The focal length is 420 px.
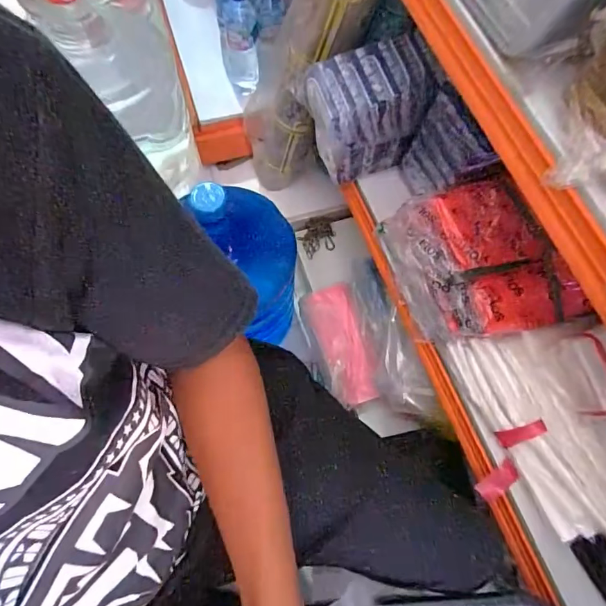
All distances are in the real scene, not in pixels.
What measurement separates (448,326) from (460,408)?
0.466ft

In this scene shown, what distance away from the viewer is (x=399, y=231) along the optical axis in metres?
0.590

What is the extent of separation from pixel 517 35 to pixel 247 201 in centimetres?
47.4

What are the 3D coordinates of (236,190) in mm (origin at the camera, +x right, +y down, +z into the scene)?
(-119, -203, 751)

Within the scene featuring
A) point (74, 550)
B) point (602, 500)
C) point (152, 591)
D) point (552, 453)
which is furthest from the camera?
point (552, 453)

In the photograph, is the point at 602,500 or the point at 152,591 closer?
the point at 152,591

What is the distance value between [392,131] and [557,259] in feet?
1.110

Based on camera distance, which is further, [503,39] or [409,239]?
[409,239]

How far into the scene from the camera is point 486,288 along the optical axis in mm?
525

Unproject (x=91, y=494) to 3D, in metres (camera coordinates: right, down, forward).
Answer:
(-0.116, 0.105, 0.229)

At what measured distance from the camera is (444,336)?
0.588 metres

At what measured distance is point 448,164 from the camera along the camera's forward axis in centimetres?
64.0

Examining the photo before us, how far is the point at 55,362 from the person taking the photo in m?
0.167

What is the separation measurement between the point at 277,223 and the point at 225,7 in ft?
1.509

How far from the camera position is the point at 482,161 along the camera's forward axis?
59.4 centimetres

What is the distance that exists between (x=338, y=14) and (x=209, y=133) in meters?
0.421

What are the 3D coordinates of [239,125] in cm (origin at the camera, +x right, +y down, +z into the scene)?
(-14.4, -40.1, 94.7)

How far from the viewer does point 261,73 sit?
0.962 meters

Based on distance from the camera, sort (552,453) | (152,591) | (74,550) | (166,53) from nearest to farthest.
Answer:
1. (74,550)
2. (152,591)
3. (552,453)
4. (166,53)

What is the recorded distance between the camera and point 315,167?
1.019 m

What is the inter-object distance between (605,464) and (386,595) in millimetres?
291

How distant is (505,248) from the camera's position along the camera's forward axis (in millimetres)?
558

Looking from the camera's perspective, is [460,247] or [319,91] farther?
[319,91]
